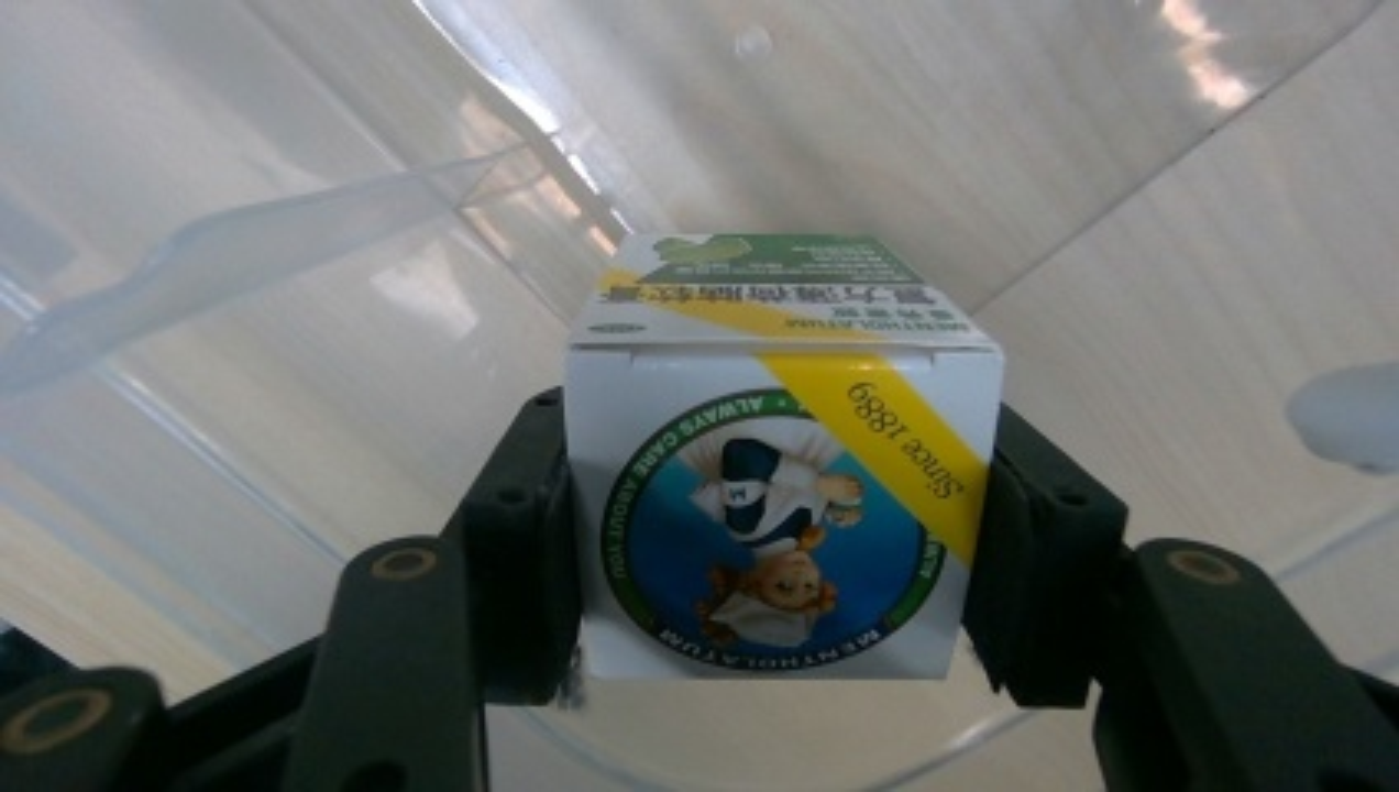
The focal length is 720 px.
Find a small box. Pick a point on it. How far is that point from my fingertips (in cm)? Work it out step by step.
Where the fingertips would meet: pixel (755, 437), depth ≈ 11.2 cm
Small box: pixel (783, 381), depth ≈ 7.0 cm
Forward = object depth - fingertip depth = 7.0 - 11.2 = -4.2 cm
Right of the fingertips ≈ -0.1 cm
Down from the fingertips ≈ -0.8 cm
Total distance = √(forward² + right² + down²) = √((-4.2)² + (-0.1)² + (-0.8)²) = 4.3 cm
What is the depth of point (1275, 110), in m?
0.14
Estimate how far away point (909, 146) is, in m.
0.14
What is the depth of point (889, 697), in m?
0.20
